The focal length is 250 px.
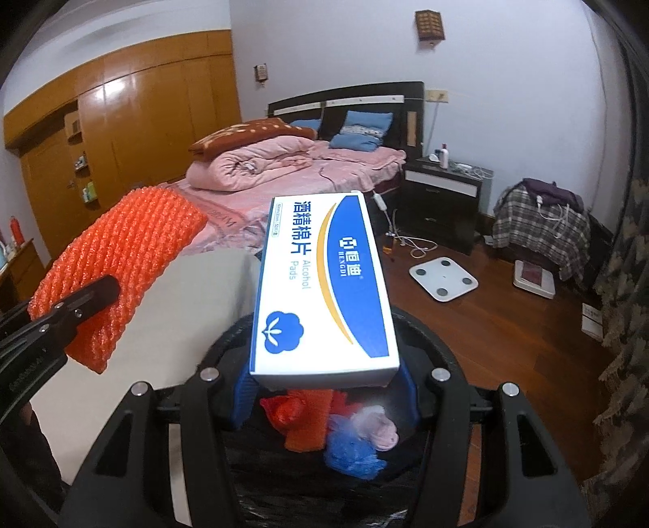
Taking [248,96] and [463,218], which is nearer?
[463,218]

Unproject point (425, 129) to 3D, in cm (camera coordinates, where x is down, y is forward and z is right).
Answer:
(-95.1, 144.3, 69.4)

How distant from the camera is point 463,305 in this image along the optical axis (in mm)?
988

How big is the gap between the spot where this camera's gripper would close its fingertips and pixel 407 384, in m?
0.062

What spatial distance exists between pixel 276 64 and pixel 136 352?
2978 mm

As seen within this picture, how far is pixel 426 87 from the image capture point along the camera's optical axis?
126.3 centimetres

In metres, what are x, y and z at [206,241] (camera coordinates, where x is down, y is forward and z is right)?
(-0.093, 0.859, -0.448)

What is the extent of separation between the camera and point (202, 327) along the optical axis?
1.252 feet

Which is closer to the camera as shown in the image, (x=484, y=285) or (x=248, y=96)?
(x=484, y=285)

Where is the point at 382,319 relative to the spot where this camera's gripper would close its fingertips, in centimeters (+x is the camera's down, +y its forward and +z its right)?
(-1.7, -3.9, 2.0)

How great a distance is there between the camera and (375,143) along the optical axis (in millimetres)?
1528

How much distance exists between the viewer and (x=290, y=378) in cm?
8.0

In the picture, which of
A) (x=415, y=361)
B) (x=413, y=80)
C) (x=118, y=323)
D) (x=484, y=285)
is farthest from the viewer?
(x=413, y=80)

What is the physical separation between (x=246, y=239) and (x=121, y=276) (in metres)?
0.889

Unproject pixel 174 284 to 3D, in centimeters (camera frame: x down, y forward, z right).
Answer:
(4.1, 48.9, -34.4)

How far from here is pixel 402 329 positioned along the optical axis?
13.15 inches

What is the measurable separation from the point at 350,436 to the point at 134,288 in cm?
32.6

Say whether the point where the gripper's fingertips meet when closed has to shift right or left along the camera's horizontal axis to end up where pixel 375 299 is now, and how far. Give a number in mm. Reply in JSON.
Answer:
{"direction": "right", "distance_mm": 18}

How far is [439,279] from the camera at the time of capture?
3.744 feet

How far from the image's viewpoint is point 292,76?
2015 mm

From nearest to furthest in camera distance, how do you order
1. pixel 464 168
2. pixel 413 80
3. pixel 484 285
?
1. pixel 484 285
2. pixel 464 168
3. pixel 413 80

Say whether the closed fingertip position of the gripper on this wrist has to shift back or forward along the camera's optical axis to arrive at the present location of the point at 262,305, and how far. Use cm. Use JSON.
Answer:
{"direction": "back", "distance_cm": 3.4}

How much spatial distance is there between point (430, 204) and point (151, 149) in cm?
322.2

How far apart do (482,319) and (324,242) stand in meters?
1.064

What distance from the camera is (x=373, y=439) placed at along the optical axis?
0.286m

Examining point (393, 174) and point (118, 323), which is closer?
point (118, 323)

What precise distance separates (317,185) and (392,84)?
1063mm
